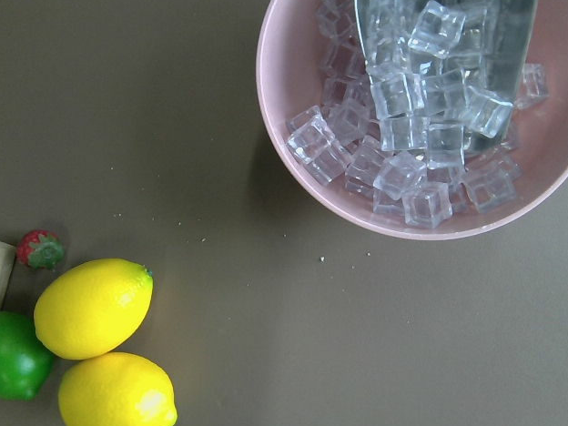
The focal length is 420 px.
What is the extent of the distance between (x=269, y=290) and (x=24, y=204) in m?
0.222

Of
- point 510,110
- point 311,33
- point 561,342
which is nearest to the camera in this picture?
point 510,110

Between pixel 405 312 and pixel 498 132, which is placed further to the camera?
pixel 405 312

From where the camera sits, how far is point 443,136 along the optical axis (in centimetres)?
25.0

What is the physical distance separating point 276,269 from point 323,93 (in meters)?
0.145

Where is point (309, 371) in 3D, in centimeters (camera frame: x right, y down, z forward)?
(2.1, 12.9, 34.1)

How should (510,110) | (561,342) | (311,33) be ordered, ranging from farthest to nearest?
(561,342)
(311,33)
(510,110)

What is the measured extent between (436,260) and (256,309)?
15.0 cm

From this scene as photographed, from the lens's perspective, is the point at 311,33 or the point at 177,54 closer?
the point at 311,33

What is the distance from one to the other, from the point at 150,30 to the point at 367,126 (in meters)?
0.205

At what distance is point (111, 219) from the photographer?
1.157 feet

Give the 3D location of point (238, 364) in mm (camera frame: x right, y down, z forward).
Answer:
(-37, 124, 345)

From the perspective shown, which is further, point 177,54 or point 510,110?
point 177,54

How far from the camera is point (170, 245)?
349mm

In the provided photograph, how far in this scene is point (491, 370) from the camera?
1.086 ft

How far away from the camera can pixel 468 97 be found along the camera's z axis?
0.804 feet

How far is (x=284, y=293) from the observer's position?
1.126ft

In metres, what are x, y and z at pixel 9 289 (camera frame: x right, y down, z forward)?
(-0.233, 0.065, 0.357)

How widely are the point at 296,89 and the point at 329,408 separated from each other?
0.250m

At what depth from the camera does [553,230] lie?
328 millimetres

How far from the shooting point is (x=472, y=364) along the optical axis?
33.2 cm

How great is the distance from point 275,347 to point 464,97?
0.758 feet

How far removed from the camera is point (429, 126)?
0.252 metres
